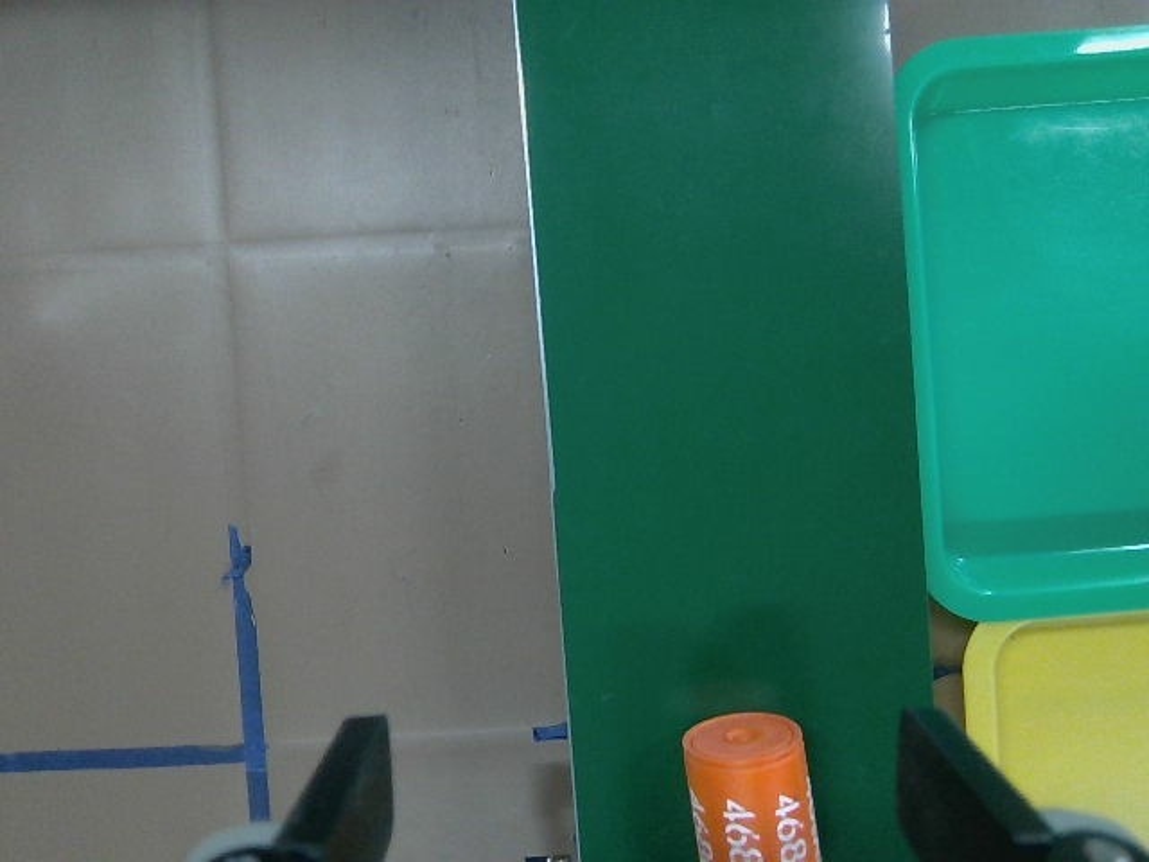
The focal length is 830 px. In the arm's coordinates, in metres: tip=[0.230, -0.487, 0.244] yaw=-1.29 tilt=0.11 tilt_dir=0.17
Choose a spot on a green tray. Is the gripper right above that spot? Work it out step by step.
Green tray: at (1024, 130)
Where the gripper would land: (605, 583)
Error right in the picture: about 0.207 m
Error up in the picture: about 0.205 m
Picture right, in the arm's axes = (cos(yaw), sin(yaw)) = (cos(-1.29), sin(-1.29)) = (0.277, -0.961)
Picture up, in the arm's axes = (-sin(yaw), cos(yaw)) = (0.961, 0.277)
Move = error right * picture right + error up * picture up = 0.207 * (0.277, -0.961) + 0.205 * (0.961, 0.277) = (0.254, -0.142) m
Goal = tip + move = (0.230, -0.487) + (0.254, -0.142) = (0.484, -0.629) m
Distance to move = sqrt(0.254^2 + (-0.142)^2) = 0.291 m
Lined up (within 0.02 m)? 0.291 >= 0.02, so no
